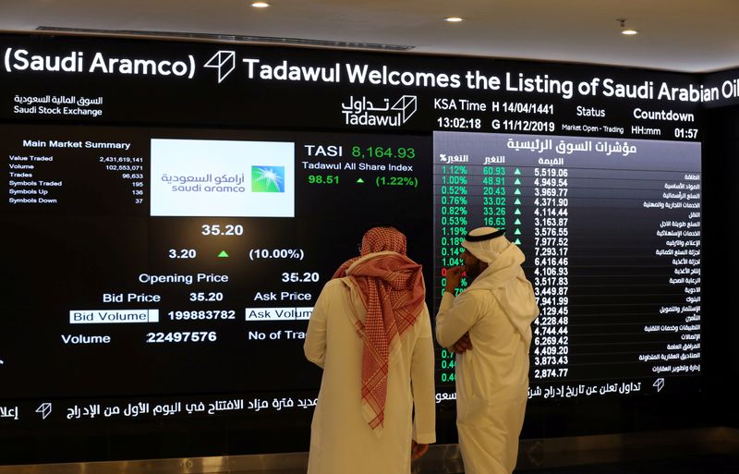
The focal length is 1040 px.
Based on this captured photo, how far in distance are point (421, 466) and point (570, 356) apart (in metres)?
1.19

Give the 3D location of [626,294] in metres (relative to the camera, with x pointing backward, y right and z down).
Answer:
(-6.84, 1.69, 0.38)

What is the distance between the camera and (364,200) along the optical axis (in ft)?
20.8

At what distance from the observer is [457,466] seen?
6.60m

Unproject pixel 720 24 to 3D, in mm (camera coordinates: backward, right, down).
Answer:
(-5637, 1892, -1147)

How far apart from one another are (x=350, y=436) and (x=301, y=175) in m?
2.38

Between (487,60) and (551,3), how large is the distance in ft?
4.62

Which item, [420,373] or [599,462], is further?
[599,462]

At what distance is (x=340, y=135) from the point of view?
6.35 m

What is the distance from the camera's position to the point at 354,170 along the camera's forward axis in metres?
6.35

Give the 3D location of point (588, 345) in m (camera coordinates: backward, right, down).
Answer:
(-6.77, 1.42, 0.70)

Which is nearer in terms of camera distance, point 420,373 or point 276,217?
point 420,373

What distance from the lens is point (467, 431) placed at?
4.86 metres

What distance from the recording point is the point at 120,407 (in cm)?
601

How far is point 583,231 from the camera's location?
6770 millimetres

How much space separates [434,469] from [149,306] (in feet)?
6.74

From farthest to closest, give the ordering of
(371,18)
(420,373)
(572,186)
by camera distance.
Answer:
(572,186) > (371,18) > (420,373)

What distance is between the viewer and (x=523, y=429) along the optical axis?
673 cm

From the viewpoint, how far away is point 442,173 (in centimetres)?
649

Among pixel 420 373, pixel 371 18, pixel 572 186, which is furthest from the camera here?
pixel 572 186

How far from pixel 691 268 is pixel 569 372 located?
1124mm

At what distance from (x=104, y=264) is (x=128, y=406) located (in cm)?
83

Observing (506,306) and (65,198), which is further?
(65,198)
